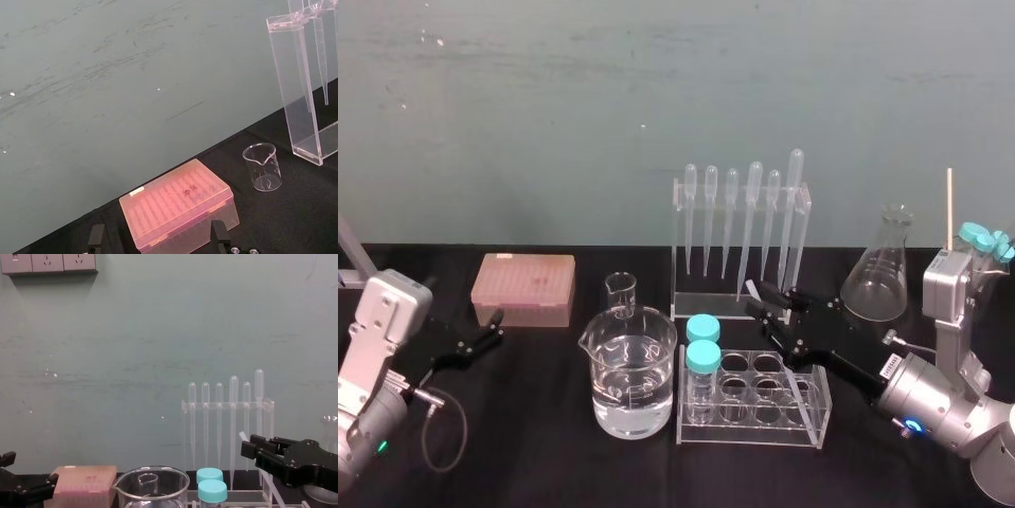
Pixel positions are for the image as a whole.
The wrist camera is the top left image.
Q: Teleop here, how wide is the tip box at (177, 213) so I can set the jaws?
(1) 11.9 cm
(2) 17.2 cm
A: 1
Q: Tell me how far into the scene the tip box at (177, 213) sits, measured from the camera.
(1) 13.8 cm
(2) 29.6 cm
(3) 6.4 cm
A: 2
